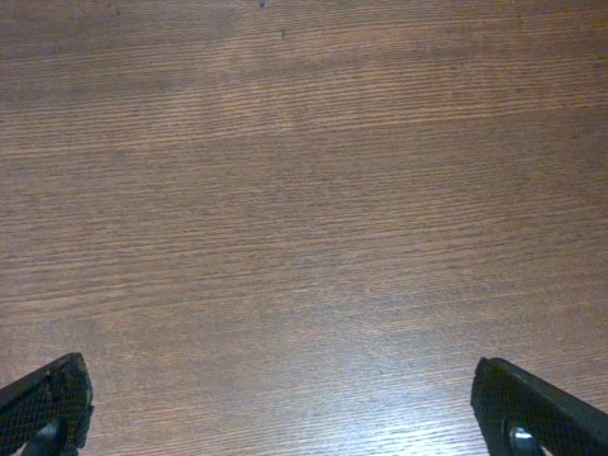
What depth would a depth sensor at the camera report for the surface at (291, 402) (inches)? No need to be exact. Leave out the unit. 10
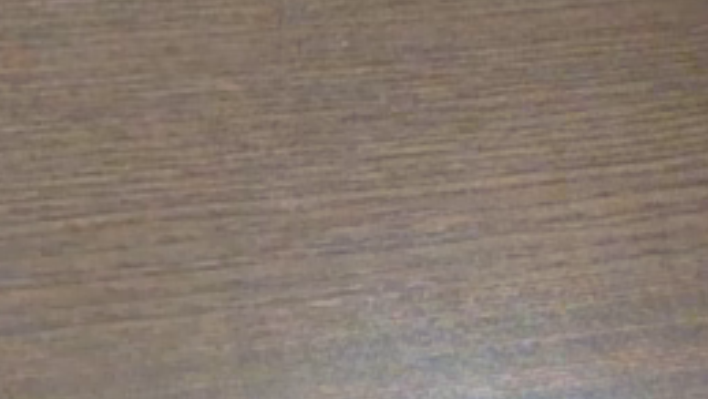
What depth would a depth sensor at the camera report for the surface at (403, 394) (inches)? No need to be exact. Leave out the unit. 11
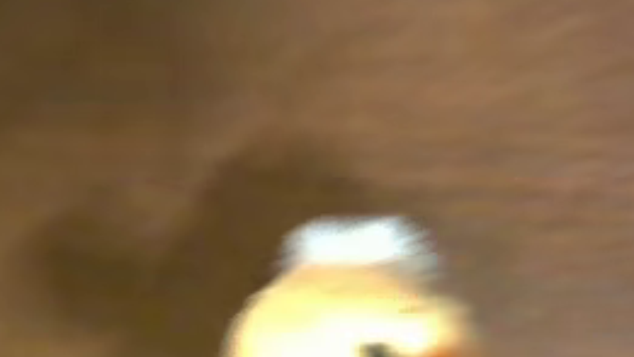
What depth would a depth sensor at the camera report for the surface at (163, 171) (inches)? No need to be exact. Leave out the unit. 8
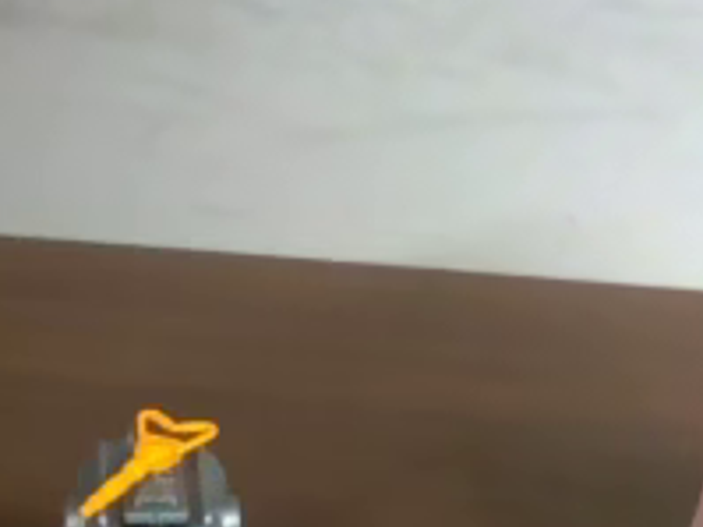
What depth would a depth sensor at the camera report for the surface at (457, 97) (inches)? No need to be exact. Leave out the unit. 24
